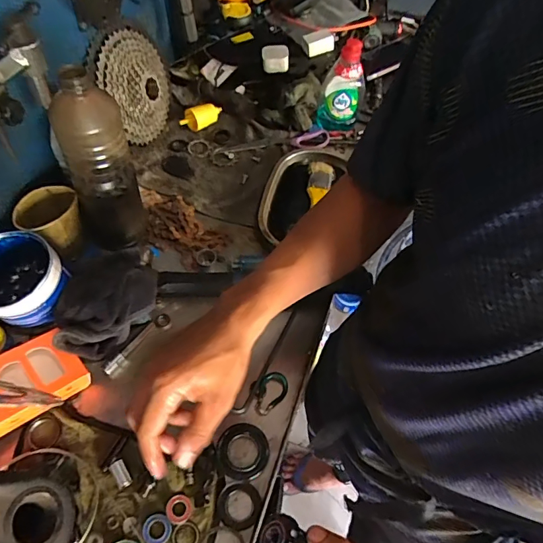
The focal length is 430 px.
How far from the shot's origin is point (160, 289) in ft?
1.936

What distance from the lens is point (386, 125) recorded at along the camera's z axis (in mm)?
363

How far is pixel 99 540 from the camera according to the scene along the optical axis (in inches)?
18.15

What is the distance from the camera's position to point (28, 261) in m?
0.585

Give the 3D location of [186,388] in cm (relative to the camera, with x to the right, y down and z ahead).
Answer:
(-7.1, 9.8, 36.6)

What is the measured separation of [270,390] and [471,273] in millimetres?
349

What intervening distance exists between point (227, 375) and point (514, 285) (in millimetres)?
239

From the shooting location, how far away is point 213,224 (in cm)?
68.3

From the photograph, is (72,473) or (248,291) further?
(72,473)

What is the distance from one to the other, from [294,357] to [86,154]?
351mm

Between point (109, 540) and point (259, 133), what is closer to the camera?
point (109, 540)

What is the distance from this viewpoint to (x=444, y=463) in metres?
0.364

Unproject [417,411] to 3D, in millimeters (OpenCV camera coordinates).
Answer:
(121, 116, 360)

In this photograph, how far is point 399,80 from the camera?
0.332 metres

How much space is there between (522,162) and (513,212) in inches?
0.99

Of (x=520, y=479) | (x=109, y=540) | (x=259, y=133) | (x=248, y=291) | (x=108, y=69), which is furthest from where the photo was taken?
(x=259, y=133)

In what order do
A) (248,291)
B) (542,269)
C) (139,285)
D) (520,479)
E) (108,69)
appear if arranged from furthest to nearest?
(108,69) > (139,285) > (248,291) > (520,479) > (542,269)

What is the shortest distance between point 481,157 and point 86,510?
0.511 meters

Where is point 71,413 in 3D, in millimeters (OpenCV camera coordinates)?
(-242, 172, 526)

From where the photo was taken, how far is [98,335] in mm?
517

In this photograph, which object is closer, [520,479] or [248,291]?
[520,479]

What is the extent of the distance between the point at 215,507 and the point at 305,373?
19.0 cm

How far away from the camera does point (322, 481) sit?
1.223 metres
